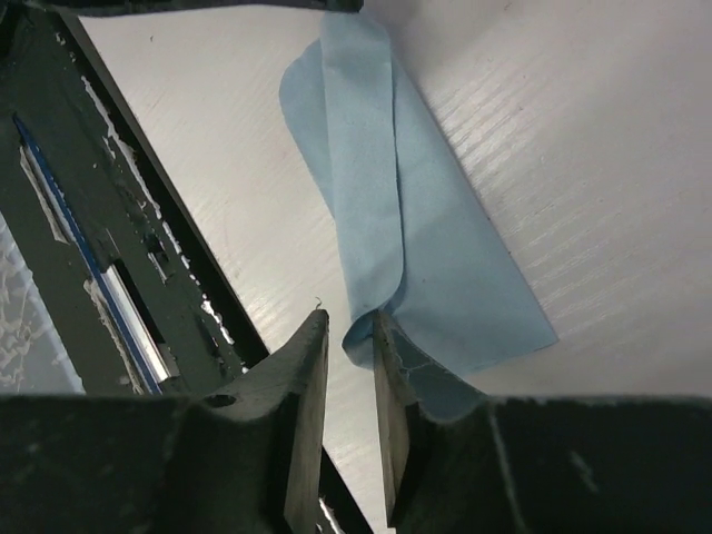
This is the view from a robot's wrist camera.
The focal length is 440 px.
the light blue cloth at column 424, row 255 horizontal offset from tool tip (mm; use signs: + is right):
26
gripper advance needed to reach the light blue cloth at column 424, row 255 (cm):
1.8
